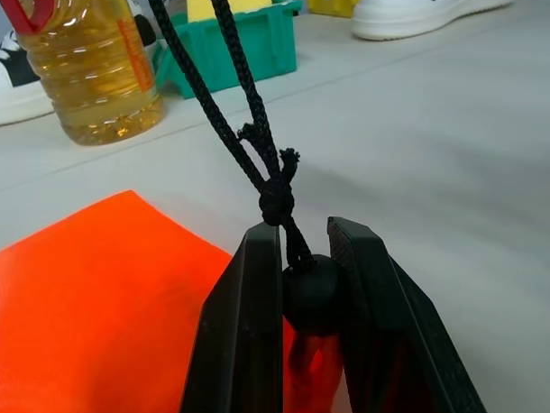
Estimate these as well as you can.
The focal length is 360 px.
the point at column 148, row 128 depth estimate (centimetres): 34
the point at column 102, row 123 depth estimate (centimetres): 32
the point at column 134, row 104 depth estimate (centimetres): 33
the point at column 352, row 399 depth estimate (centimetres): 7
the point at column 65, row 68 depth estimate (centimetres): 30
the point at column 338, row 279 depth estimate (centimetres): 8
